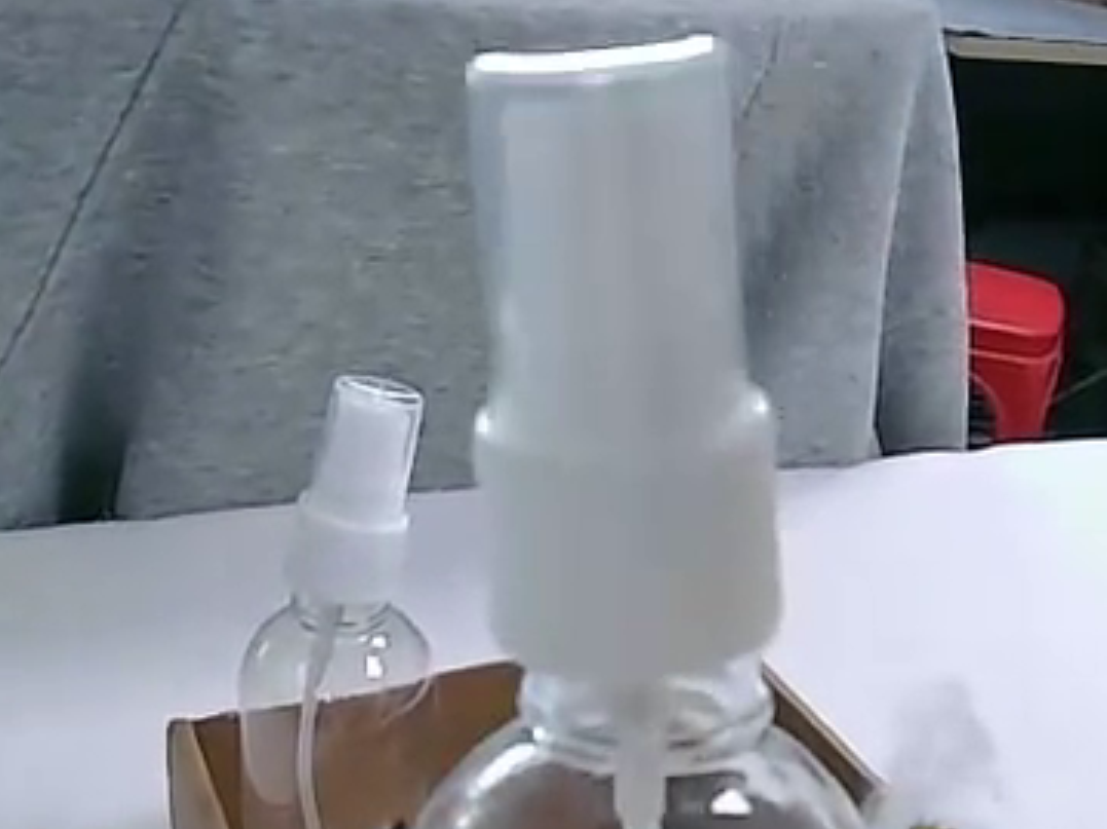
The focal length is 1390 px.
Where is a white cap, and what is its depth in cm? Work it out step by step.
Pixel: (621, 426)
Endpoints: (589, 50), (645, 679)
Span in pixels = √((645 − 589)² + (679 − 50)²) = 631 px
True span ≈ 4.3 cm
Distance from the camera = focal length × true span / span in pixels = 1390 × 4.3 / 631 = 9.5 cm
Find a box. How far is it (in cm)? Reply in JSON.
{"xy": [205, 796], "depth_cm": 36.2}
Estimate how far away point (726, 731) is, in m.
0.106
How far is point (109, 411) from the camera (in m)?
0.562
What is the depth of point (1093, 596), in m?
0.591
